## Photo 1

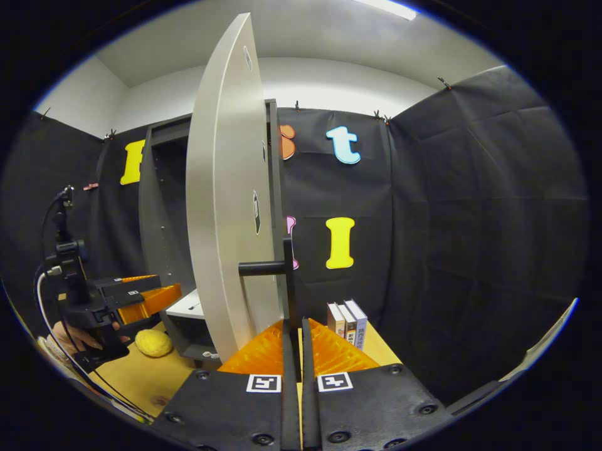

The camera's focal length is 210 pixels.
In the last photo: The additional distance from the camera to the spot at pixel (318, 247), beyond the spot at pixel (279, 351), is 98 cm.
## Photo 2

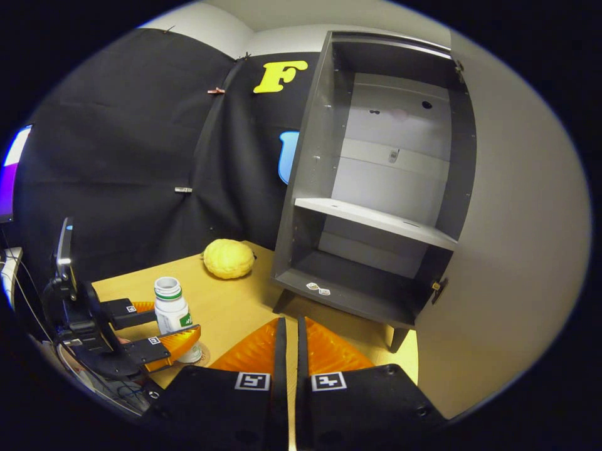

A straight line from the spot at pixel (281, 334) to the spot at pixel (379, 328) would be 49 cm long.
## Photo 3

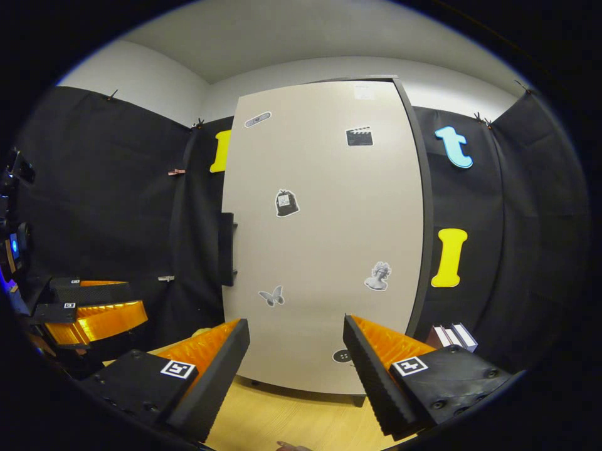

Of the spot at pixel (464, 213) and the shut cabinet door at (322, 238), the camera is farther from the spot at pixel (464, 213).
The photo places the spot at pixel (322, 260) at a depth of 35 cm.
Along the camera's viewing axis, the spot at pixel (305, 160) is 37 cm out.
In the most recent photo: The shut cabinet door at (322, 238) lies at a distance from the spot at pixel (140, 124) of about 136 cm.
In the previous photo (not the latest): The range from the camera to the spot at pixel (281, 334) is 11 cm.
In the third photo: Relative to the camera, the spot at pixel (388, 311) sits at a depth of 31 cm.
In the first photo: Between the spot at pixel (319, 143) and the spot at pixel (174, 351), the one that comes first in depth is the spot at pixel (174, 351).
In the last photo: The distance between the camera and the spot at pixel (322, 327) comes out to 34 cm.
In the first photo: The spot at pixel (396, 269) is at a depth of 109 cm.
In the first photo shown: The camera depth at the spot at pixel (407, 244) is 102 cm.
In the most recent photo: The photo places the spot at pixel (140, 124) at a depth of 80 cm.
